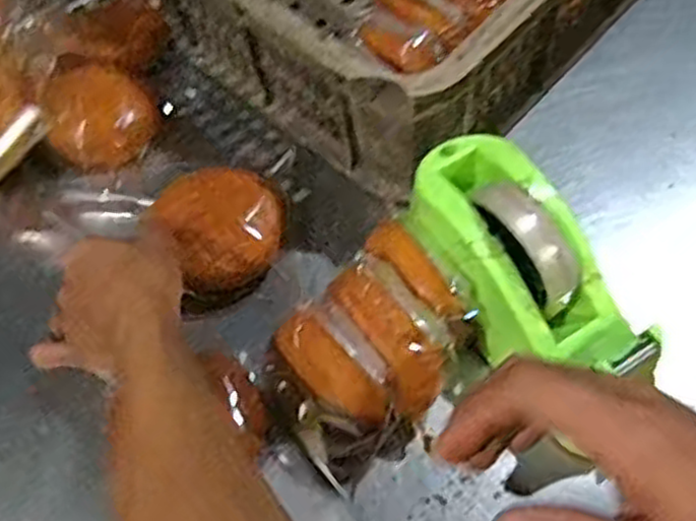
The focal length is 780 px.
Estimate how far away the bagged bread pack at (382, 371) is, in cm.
48.9
